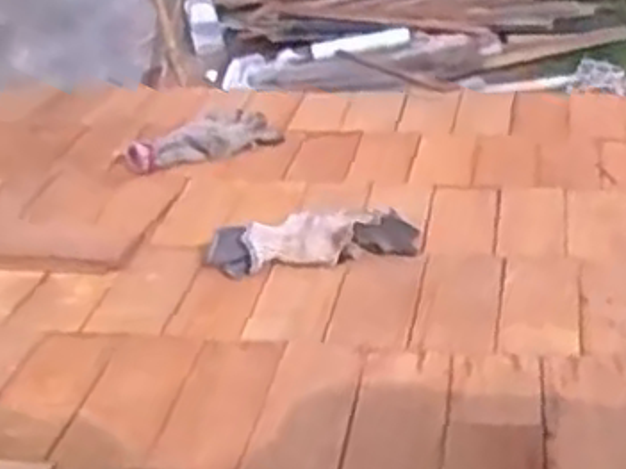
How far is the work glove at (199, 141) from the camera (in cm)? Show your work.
Endpoints: (116, 160), (269, 121)
Physical size ≈ 21.2 cm
Size in pixels = √((269 − 116)² + (160 − 121)²) = 158 px
Focal length ≈ 1020 px
Depth = focal length × physical size ÷ size in pixels = 1020 × 21.2 ÷ 158 = 136.9 cm
